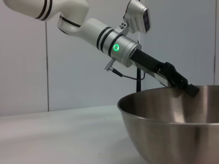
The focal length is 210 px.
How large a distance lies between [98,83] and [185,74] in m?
0.359

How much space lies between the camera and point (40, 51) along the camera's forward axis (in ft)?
2.580

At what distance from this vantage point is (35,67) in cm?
78.4

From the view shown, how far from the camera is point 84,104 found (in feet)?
2.912

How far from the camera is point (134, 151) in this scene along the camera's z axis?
0.426m

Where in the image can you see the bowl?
(171, 127)

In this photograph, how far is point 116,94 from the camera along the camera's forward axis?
95.7 cm

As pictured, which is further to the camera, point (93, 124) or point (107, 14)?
point (107, 14)

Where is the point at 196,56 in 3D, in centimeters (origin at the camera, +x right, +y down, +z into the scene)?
(29.0, -9.0, 71.6)

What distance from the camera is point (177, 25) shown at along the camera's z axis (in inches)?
30.78

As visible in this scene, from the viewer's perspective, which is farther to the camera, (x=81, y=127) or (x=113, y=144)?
(x=81, y=127)

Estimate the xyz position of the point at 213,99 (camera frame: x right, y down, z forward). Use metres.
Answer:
(0.203, 0.034, 0.418)

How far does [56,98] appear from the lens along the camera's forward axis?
831 mm

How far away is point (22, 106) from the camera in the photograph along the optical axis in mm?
774

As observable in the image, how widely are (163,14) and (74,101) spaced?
1.677ft

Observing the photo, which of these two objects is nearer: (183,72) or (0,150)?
(0,150)

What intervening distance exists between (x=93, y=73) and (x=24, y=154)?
0.519m

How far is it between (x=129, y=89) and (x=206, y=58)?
0.398 meters
